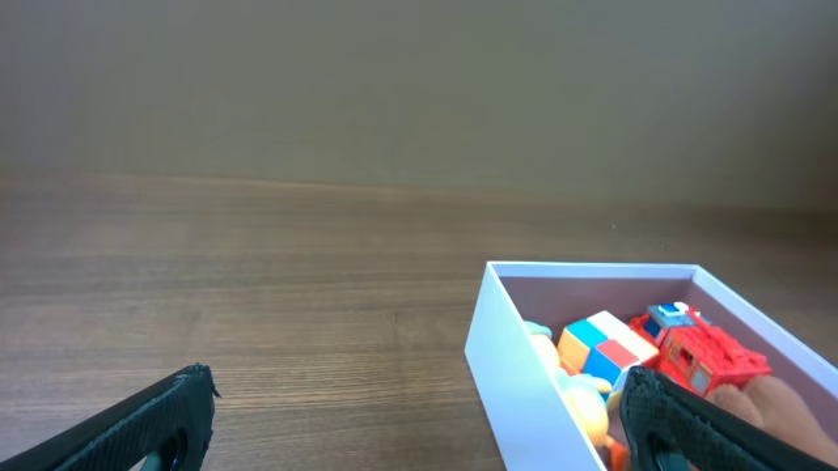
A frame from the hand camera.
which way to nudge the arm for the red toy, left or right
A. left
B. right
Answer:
B
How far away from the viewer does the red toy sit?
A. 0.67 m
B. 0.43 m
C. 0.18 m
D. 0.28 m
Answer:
D
